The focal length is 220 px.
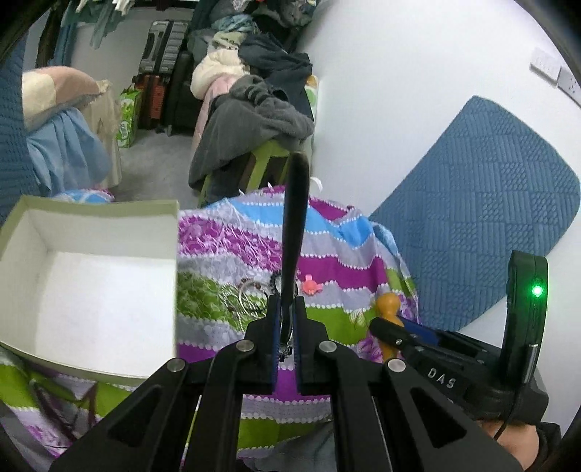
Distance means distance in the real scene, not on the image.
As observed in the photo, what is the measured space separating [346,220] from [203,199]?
69.9 centimetres

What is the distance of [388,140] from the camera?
570 mm

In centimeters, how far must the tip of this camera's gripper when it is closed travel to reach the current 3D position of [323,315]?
22.6

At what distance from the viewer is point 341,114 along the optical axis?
0.76 meters

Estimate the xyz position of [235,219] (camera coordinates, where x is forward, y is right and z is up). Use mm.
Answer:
(367, -83, 40)

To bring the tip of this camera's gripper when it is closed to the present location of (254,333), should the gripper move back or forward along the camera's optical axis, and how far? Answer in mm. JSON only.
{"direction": "back", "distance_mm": 44}

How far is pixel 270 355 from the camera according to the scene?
0.07 m

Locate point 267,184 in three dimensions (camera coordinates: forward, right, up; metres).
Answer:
(0.846, -0.069, 0.228)

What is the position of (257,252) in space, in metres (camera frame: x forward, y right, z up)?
(0.372, -0.047, -0.015)

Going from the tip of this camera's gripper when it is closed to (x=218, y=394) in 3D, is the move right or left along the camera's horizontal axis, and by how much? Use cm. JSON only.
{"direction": "left", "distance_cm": 1.8}

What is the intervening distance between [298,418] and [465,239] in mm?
414

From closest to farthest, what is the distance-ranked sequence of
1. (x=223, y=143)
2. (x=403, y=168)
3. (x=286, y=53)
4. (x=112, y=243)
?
(x=112, y=243) < (x=403, y=168) < (x=223, y=143) < (x=286, y=53)

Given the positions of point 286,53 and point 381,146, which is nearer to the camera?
point 381,146

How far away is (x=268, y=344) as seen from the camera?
78 millimetres

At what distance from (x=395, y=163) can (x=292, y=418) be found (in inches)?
24.85

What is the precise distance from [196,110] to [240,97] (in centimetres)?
79.1

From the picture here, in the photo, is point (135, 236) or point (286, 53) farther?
point (286, 53)

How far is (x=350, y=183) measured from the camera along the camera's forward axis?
2.382 ft

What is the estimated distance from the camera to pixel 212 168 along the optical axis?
2.670ft

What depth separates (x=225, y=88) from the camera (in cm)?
79.2

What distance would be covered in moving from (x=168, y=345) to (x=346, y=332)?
26.8cm

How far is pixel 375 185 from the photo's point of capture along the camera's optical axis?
2.051ft

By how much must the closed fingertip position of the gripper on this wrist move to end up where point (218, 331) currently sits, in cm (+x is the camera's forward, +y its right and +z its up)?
(11.1, -7.9, -6.9)

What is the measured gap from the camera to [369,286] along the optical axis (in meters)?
0.42

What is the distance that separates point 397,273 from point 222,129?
708mm

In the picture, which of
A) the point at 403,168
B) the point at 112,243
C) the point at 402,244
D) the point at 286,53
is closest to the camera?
the point at 112,243
